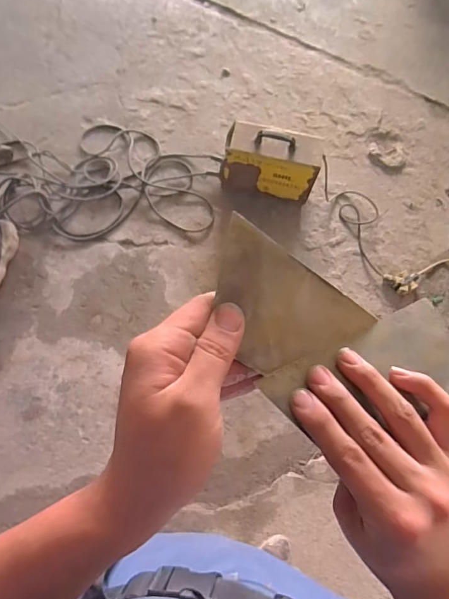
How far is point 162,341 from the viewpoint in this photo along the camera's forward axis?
0.242 m

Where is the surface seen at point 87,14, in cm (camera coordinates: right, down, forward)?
(-70.1, -145.3, 238.1)

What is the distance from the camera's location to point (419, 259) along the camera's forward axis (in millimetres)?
1941

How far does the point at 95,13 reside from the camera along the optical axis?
2381 millimetres

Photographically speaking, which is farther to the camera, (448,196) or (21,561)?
(448,196)

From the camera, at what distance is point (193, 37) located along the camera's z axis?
2.342m

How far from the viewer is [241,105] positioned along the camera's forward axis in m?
2.178

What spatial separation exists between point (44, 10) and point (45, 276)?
153.1 cm

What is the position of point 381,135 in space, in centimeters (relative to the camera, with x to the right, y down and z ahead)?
(75.0, -78.0, 220.5)

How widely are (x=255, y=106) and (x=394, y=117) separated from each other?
68.7cm

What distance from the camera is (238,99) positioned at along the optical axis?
2.195m

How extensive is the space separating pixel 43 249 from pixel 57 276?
0.129 meters

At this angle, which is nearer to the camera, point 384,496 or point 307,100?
point 384,496

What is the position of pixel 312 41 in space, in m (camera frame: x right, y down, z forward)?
(0.460, -1.351, 2.456)

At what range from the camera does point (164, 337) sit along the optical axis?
9.62 inches

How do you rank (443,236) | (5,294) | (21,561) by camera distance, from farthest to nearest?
1. (443,236)
2. (5,294)
3. (21,561)

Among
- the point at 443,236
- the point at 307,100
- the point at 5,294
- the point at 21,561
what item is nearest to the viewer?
the point at 21,561

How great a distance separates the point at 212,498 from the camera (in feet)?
4.912

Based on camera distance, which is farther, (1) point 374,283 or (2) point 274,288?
(1) point 374,283

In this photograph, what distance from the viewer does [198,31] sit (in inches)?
93.16

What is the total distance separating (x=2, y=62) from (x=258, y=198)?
56.96 inches

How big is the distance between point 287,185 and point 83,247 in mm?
870

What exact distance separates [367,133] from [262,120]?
0.511 m
